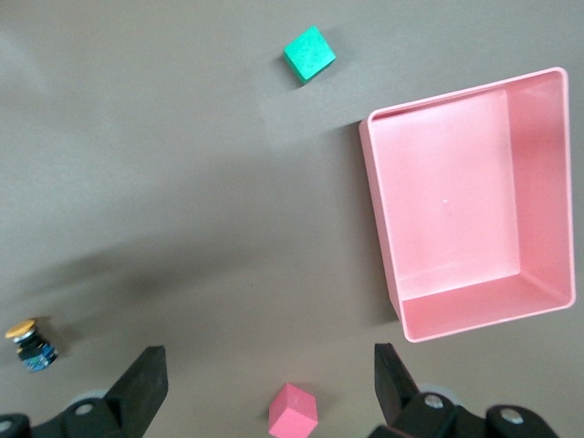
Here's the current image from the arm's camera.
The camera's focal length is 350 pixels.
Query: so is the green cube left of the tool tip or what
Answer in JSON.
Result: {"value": false}
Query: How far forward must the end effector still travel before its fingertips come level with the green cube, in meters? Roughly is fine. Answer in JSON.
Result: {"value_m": 0.31}
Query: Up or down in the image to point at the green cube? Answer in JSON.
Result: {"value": "up"}
